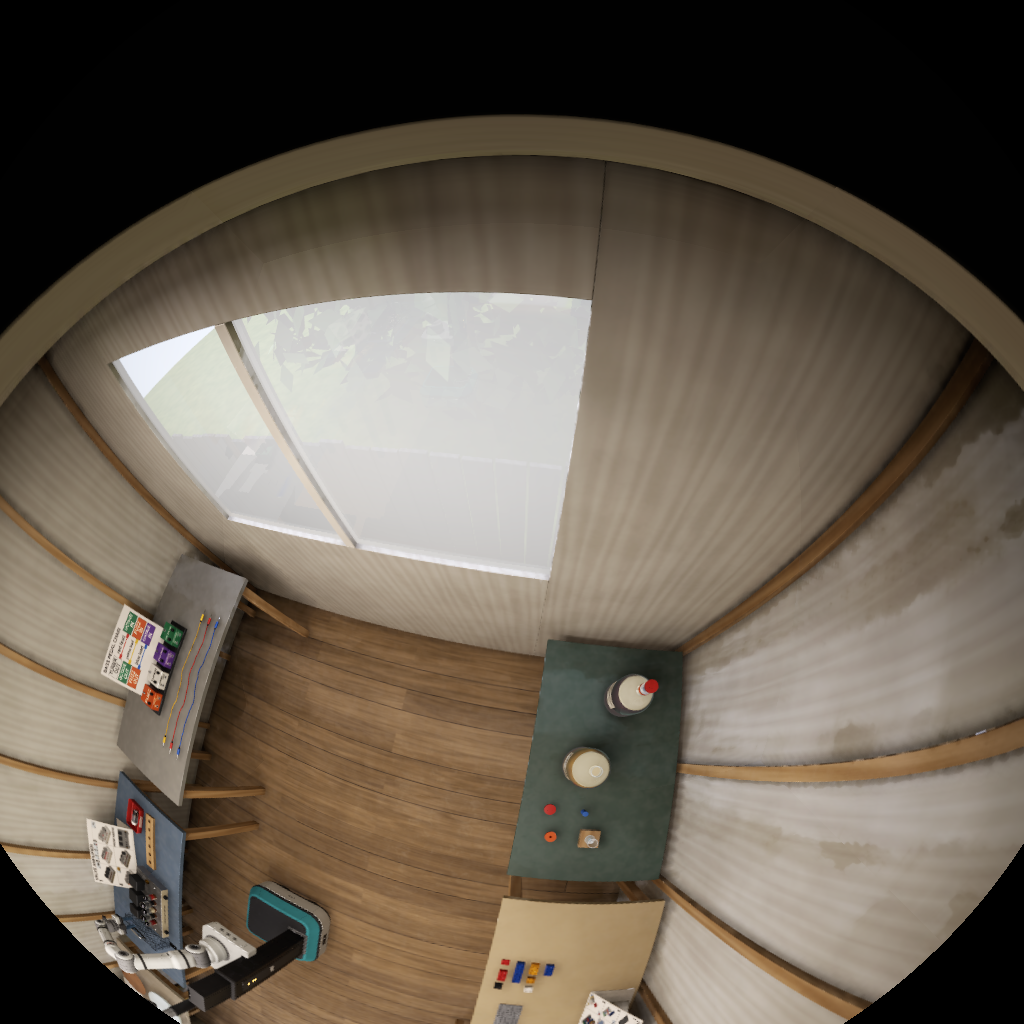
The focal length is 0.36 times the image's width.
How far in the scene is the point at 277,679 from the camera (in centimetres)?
196.3

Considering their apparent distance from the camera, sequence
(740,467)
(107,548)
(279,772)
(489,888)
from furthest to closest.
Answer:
(279,772) > (489,888) > (107,548) > (740,467)

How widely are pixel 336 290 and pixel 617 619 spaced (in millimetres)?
1401

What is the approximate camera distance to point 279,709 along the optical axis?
1846 mm

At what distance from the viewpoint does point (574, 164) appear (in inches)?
11.23

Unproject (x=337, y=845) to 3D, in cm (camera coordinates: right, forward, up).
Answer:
(-104.0, 136.7, -198.8)

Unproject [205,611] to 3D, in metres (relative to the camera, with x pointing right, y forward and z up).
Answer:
(-1.598, 1.399, -0.519)

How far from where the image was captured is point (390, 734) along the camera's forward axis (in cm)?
182.4

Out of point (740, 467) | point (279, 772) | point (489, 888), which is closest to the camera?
point (740, 467)

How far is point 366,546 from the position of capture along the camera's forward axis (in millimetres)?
1255

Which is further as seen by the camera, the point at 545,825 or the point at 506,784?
the point at 506,784

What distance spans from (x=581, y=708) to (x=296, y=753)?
1.820m

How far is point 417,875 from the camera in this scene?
130.7 cm

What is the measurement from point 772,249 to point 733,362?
191 millimetres

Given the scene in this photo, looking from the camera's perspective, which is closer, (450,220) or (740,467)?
(450,220)

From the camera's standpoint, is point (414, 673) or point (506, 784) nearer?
point (506, 784)

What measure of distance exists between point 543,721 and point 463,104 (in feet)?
5.439

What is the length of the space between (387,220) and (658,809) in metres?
1.968

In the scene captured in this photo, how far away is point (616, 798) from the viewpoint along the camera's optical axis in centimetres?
115.4

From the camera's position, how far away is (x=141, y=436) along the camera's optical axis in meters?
0.894

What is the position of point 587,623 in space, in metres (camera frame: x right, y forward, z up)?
(0.318, 1.477, -0.469)

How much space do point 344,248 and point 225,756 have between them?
2.955 meters

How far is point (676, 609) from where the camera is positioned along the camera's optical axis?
123.2 cm
